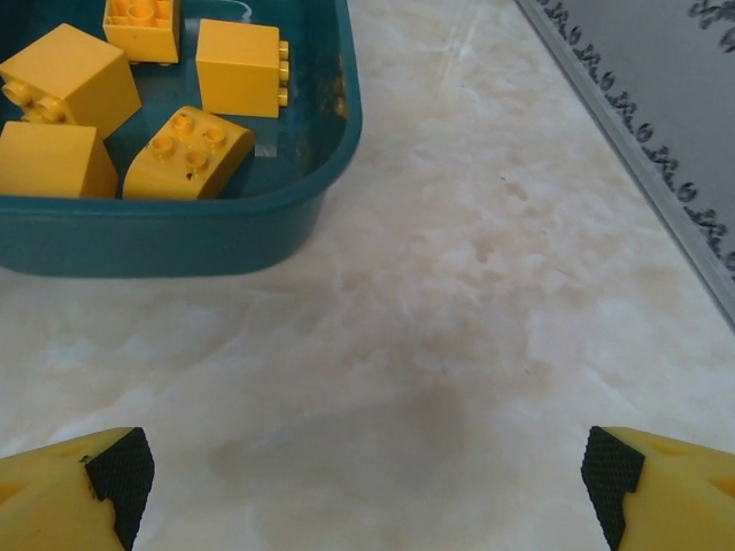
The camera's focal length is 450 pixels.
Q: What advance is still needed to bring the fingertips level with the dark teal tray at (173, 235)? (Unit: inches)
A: Approx. 2.6 in.
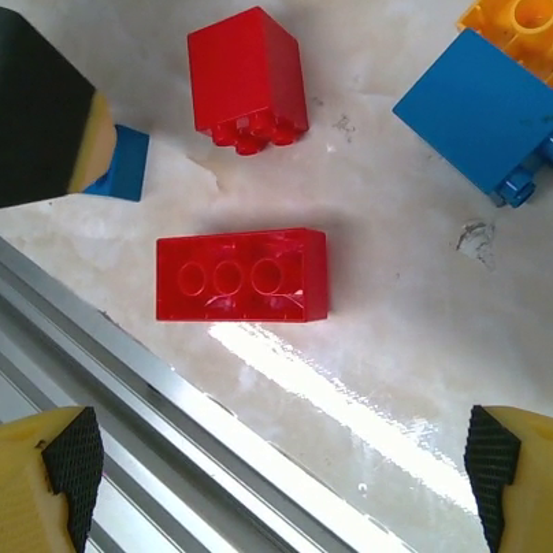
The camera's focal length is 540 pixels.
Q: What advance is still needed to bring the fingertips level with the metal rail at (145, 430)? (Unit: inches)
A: Approx. 4.3 in.
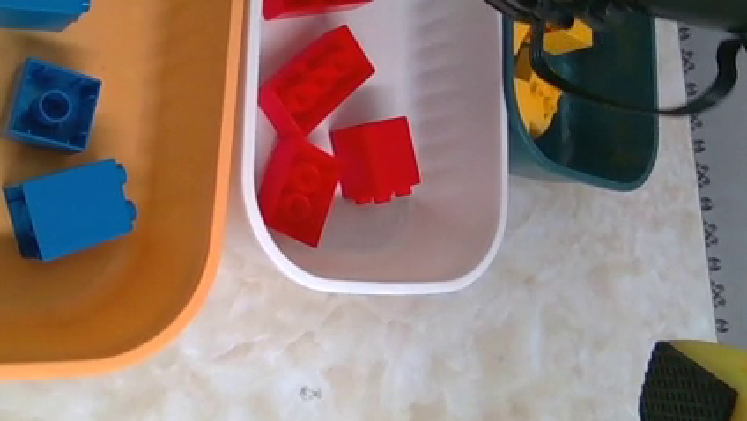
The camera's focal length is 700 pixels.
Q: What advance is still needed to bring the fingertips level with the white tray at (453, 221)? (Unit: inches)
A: Approx. 10.0 in.
